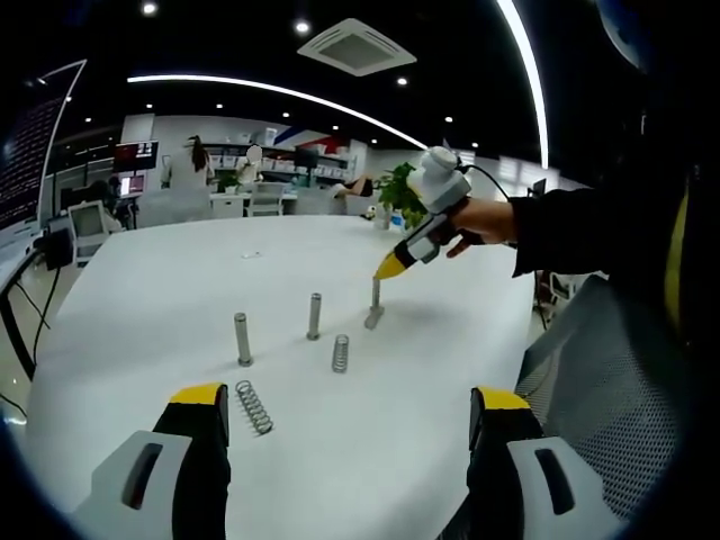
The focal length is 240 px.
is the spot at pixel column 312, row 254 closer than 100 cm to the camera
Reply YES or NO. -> YES.
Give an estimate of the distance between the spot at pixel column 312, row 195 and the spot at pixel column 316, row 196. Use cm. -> Approx. 5.5 cm.
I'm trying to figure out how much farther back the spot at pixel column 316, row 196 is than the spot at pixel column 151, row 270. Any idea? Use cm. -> Approx. 214.1 cm.
